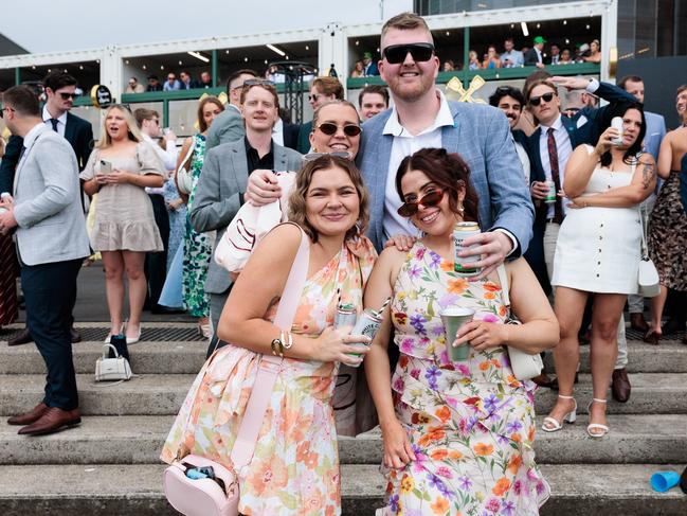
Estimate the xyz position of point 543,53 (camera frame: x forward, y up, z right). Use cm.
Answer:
(2292, 723, 708)

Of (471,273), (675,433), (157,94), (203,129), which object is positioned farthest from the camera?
(157,94)

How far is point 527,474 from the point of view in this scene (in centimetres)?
230

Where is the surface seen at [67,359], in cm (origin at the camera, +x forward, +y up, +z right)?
(402, -63, -171)

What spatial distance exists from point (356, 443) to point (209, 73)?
26955 millimetres

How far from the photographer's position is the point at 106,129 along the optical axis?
16.9ft

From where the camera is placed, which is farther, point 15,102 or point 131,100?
point 131,100

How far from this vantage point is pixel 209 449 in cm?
223

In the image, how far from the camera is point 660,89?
700 centimetres

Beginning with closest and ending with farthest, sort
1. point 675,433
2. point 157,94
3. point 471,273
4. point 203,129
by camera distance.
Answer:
1. point 471,273
2. point 675,433
3. point 203,129
4. point 157,94

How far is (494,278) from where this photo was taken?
7.61 feet

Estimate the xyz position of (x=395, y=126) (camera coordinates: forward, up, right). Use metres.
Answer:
(2.65, 0.54, 0.21)

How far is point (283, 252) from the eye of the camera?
2180 millimetres

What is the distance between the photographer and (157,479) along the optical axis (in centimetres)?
376

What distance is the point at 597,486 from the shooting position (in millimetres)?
3596

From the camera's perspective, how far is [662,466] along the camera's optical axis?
390 cm

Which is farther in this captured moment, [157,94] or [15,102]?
[157,94]

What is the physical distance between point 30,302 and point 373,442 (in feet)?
7.42

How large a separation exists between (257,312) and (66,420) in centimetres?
253

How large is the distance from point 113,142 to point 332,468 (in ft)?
12.7

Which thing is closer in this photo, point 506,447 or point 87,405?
point 506,447

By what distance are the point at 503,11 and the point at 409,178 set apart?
70.3ft

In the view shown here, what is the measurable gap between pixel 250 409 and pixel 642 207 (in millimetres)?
3954
